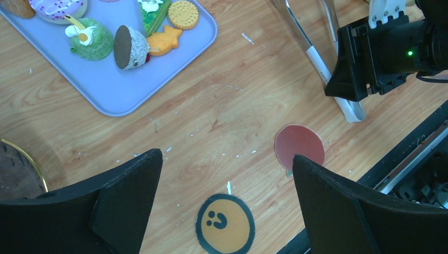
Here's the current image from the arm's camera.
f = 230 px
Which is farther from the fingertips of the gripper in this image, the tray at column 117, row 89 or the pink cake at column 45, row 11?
the pink cake
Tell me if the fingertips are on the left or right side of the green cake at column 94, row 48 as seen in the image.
right
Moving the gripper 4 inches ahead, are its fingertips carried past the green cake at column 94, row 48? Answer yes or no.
no
